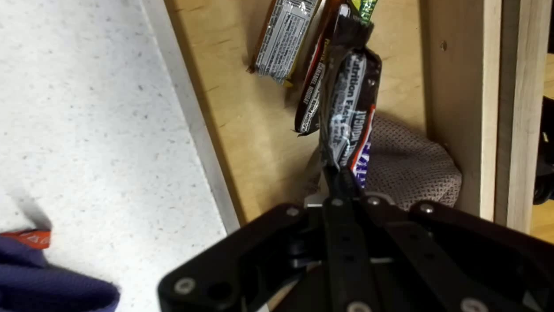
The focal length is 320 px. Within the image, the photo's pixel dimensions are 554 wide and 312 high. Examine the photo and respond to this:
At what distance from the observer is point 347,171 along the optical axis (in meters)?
0.155

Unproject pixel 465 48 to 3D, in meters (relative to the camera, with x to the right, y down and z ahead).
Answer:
(0.150, -0.086, 0.256)

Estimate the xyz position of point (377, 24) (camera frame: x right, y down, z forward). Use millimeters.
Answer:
(97, -127, 309)

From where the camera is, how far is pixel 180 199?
0.208 metres

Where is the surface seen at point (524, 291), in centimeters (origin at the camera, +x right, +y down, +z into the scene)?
(7.3, 4.0, 9.5)

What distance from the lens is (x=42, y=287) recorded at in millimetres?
219

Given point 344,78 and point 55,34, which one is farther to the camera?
point 55,34

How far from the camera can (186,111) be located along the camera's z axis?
191mm

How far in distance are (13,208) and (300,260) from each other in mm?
200

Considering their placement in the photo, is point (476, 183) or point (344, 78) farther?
point (476, 183)

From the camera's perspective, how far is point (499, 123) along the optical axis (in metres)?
0.254

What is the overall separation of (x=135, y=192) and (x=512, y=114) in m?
0.272

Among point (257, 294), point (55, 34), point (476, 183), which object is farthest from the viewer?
point (476, 183)

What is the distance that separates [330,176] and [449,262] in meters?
0.075

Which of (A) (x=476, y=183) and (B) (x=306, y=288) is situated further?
(A) (x=476, y=183)

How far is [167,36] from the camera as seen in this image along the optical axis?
7.42 inches

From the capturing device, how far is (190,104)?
20.3 cm

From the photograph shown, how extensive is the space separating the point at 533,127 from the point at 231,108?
262mm

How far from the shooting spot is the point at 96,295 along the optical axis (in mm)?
229

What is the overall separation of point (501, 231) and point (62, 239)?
0.248 metres

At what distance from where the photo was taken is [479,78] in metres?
0.246

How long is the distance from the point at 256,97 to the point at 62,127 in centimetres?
18.6

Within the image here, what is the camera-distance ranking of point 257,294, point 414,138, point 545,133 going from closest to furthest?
point 257,294 < point 414,138 < point 545,133
